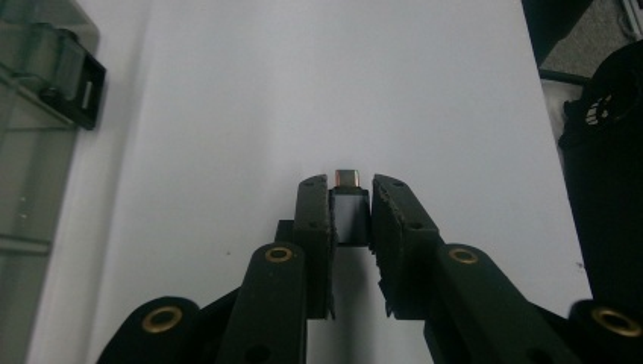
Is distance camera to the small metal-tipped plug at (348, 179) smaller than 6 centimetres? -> no
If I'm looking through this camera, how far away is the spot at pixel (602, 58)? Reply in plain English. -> The z-distance from the camera to the spot at pixel (602, 58) is 102.7 centimetres.
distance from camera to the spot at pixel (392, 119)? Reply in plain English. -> The z-distance from the camera to the spot at pixel (392, 119) is 13.7 centimetres.
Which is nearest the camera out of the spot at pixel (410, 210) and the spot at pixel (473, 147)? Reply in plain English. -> For the spot at pixel (410, 210) versus the spot at pixel (473, 147), closer to the camera is the spot at pixel (410, 210).
